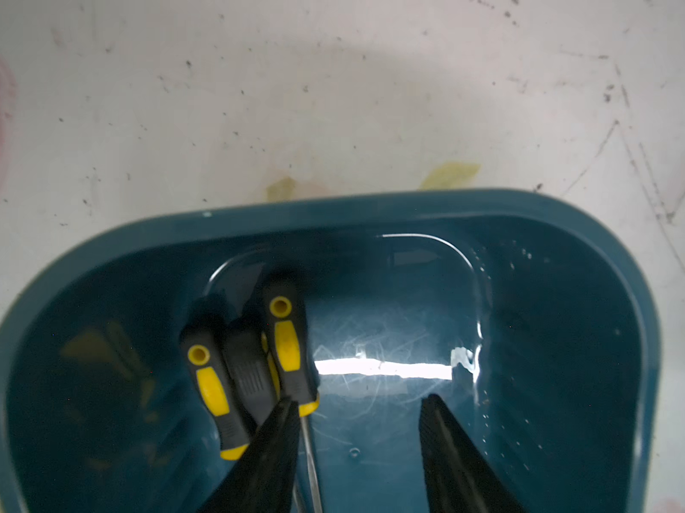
the storage box at (x=355, y=206) vs point (x=499, y=412), which is further away My answer is point (x=499, y=412).
Guess how far point (x=160, y=174) is from the lens. Report lengths in cm. A rough figure will do. I'd say 12 cm.
Tell me the distance between the camera and point (x=635, y=176). Report lengths in cm. A rough figure will do. Roughly 13 cm.
Check the photo: how much farther is point (x=338, y=272) than point (x=54, y=444)? Report lengths in cm. A rough figure will do. 5 cm, approximately.
Find the distance between point (x=605, y=131) and the camera. Report lengths in cm. A rough figure will do. Approximately 12 cm.
